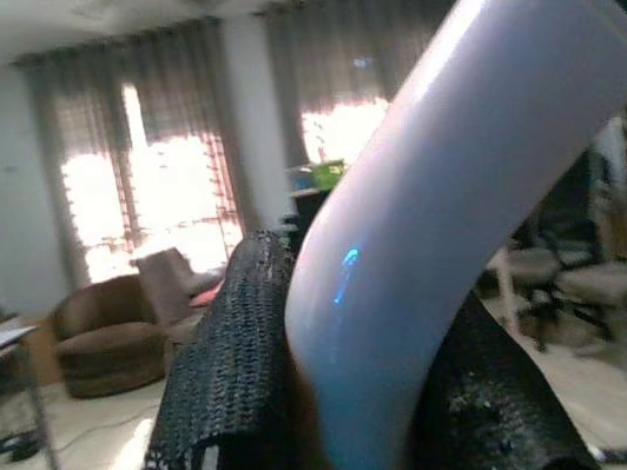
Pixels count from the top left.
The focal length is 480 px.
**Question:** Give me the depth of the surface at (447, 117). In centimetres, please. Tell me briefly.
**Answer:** Estimated at 6.1 centimeters.

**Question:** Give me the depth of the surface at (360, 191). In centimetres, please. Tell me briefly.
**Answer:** Estimated at 6.4 centimeters.

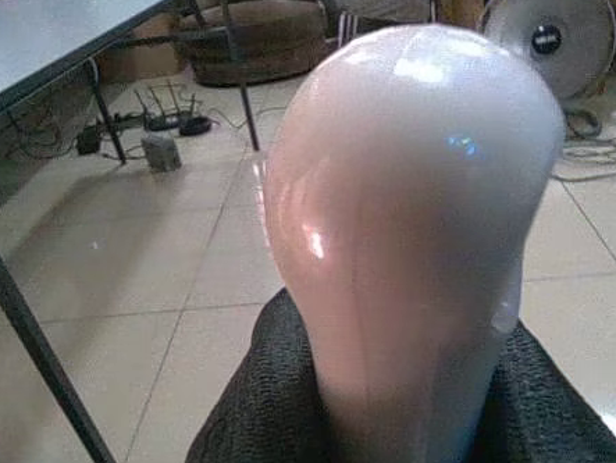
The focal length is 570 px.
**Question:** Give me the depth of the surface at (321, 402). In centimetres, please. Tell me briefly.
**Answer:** Estimated at 6.4 centimeters.

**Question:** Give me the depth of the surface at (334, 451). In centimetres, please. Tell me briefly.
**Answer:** Estimated at 6.5 centimeters.

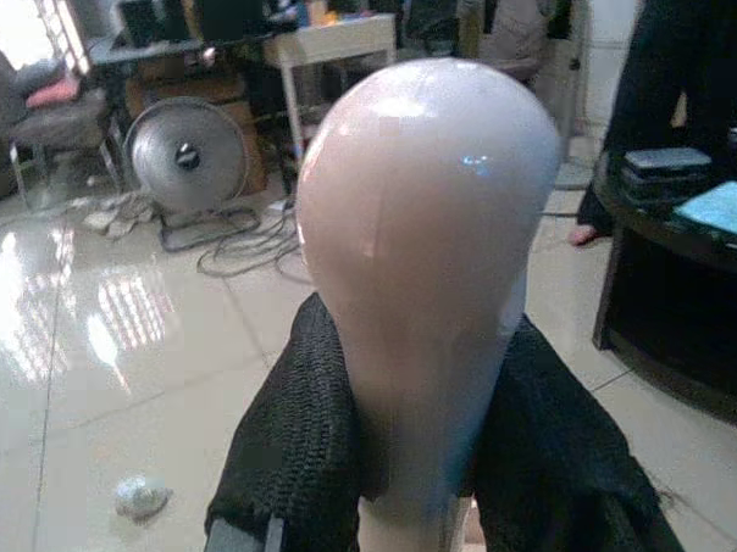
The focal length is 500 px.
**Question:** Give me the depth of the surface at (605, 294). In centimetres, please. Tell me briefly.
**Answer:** Estimated at 106.9 centimeters.

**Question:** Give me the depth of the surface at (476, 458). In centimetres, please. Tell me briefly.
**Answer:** Estimated at 7.4 centimeters.

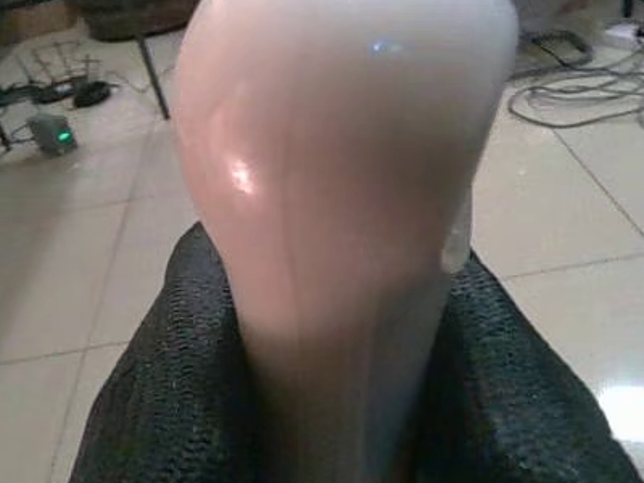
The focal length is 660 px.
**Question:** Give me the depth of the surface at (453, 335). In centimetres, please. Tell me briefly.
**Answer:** Estimated at 7.2 centimeters.

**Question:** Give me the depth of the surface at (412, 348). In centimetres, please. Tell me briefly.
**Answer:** Estimated at 6.4 centimeters.

